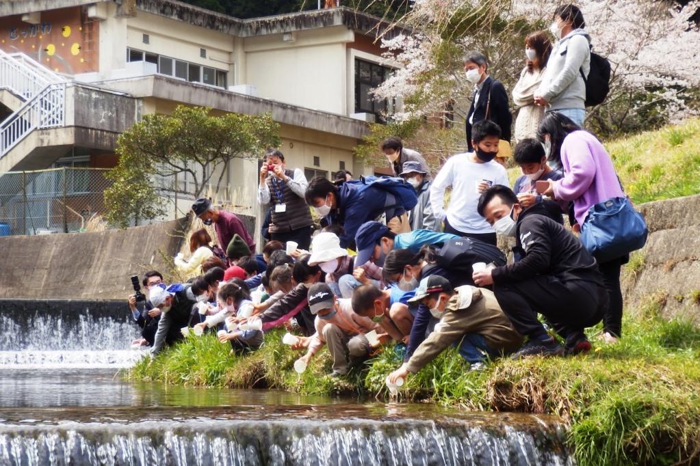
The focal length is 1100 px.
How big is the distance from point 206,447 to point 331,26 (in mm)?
26686

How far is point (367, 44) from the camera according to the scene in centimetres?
3325

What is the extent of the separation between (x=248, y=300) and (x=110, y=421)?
158 inches

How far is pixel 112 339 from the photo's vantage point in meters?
16.4

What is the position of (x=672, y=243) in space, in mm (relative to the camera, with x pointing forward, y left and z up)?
(9570, -2822, -93)

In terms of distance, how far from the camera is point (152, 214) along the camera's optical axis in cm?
2323

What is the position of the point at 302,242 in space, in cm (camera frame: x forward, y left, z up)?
(1162, 51, -11)

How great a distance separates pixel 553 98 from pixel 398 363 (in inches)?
103

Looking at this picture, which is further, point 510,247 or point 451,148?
point 451,148

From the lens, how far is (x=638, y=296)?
9.74m

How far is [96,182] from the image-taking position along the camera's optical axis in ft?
78.2

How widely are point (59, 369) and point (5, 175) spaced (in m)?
12.3

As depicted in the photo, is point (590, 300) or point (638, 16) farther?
point (638, 16)

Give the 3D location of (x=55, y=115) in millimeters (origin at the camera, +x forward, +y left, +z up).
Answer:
(26031, 7010, 2805)

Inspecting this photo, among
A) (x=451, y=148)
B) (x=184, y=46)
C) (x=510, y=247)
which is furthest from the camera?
(x=184, y=46)

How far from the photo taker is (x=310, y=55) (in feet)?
108

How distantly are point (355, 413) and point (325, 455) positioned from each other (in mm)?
648

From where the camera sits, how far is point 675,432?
244 inches

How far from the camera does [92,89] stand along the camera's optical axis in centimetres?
2592

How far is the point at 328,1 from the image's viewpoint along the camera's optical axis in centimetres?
3119

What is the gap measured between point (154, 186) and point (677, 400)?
1991cm

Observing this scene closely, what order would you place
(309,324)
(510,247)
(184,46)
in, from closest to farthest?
(309,324)
(510,247)
(184,46)

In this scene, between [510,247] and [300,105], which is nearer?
[510,247]
